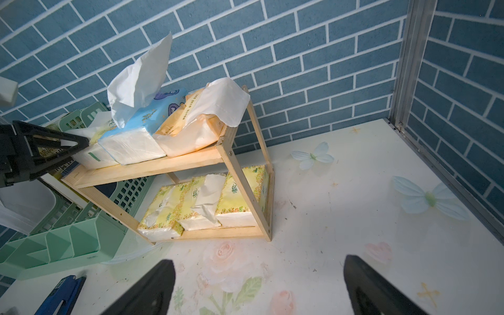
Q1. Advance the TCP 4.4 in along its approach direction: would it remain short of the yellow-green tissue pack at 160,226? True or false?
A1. true

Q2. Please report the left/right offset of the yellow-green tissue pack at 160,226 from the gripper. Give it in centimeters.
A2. It's 21.1 cm left.

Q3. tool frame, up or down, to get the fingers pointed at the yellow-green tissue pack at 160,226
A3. It's down in the gripper's frame.

